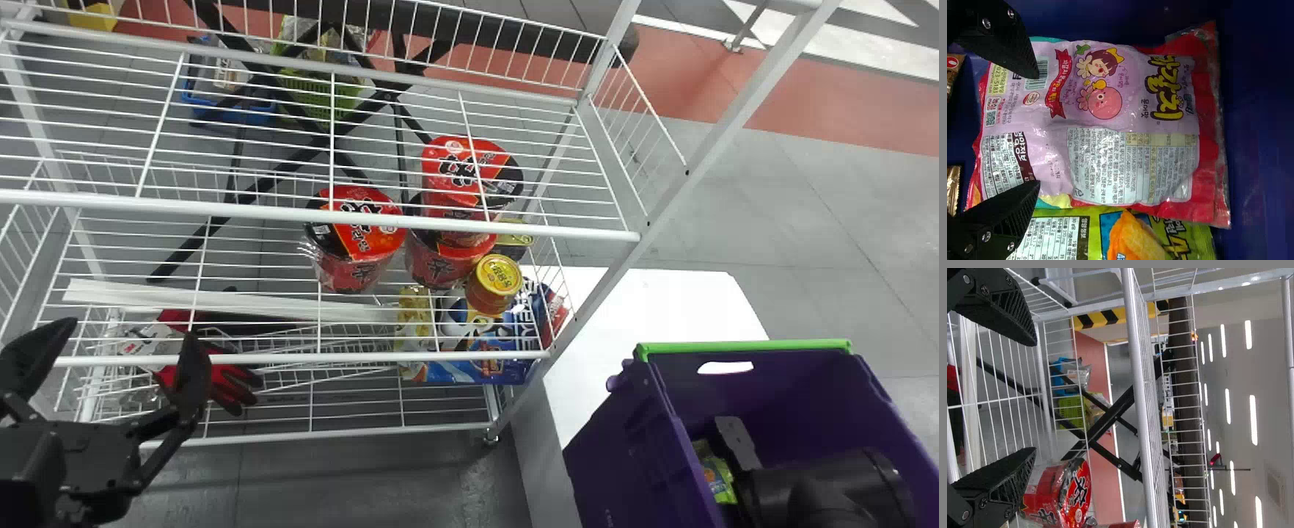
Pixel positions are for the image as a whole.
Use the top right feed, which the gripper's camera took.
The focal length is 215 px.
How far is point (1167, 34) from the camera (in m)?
0.205
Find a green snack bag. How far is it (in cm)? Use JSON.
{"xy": [1175, 236], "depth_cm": 17.8}
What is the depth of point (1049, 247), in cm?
17.0
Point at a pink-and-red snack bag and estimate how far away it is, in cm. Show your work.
Position in the image: (1131, 119)
Opposite edges: (982, 106), (1222, 125)
Apparent span = sqrt((1222 - 982)^2 + (125 - 106)^2) = 241 px
True span: about 19.9 cm
Depth = focal length * true span / apparent span = 215 * 19.9 / 241 = 17.8 cm
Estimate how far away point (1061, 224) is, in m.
0.178
